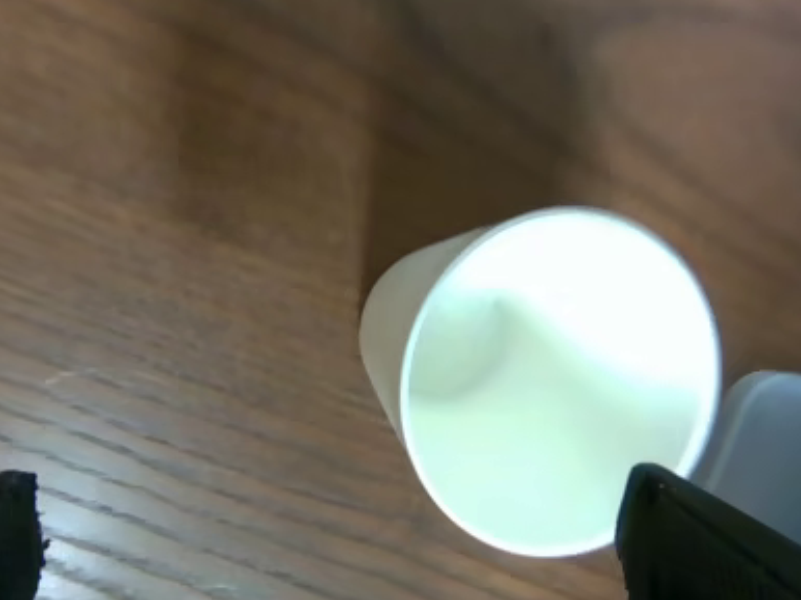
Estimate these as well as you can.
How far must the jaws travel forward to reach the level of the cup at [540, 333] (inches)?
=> 4.5 inches.
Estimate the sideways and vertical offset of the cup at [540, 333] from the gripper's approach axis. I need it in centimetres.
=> Right: 7.3 centimetres and down: 4.3 centimetres.
